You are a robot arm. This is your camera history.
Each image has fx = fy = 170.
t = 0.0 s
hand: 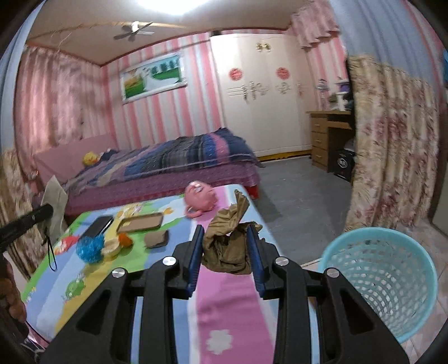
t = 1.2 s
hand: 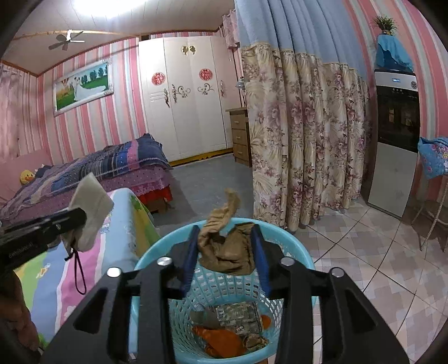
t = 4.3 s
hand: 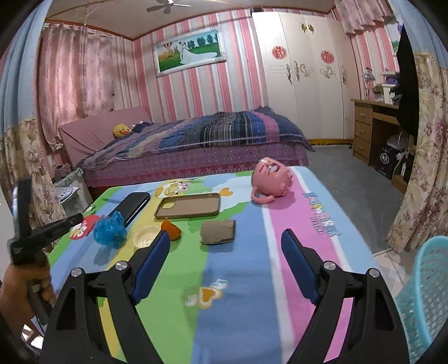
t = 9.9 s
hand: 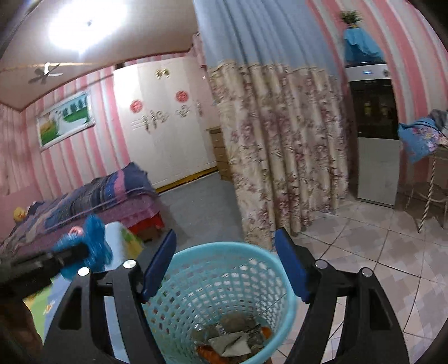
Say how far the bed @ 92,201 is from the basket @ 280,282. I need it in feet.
4.2 feet

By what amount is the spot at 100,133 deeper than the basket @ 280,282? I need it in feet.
7.1 feet

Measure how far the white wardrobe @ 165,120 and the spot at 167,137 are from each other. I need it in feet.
0.9 feet

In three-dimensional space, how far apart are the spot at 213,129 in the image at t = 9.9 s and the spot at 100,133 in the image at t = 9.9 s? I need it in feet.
6.7 feet

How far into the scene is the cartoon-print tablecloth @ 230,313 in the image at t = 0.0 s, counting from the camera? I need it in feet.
0.6 feet

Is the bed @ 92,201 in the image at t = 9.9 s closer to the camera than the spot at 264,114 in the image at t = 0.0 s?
yes

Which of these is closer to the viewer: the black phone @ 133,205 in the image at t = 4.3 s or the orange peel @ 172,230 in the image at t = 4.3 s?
the orange peel

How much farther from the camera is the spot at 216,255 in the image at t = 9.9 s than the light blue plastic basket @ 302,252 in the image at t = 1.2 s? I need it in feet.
0.4 feet

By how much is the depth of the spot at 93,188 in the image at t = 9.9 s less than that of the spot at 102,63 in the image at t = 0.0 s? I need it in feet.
2.7 feet

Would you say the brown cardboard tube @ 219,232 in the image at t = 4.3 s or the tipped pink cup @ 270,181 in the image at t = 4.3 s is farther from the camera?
the tipped pink cup

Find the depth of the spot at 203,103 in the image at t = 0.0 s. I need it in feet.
9.3 feet

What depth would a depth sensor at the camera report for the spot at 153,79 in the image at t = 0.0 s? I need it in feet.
8.4 feet

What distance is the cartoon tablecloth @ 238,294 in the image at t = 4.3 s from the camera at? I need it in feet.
0.6 feet

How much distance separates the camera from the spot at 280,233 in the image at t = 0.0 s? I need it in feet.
3.4 feet

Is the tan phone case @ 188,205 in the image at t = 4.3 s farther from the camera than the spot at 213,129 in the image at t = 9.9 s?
no

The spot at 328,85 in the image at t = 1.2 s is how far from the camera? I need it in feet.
2.2 feet

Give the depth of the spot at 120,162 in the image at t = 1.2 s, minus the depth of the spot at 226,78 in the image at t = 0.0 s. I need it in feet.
-3.7 feet

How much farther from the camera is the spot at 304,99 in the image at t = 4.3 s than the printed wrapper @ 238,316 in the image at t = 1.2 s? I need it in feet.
5.6 feet

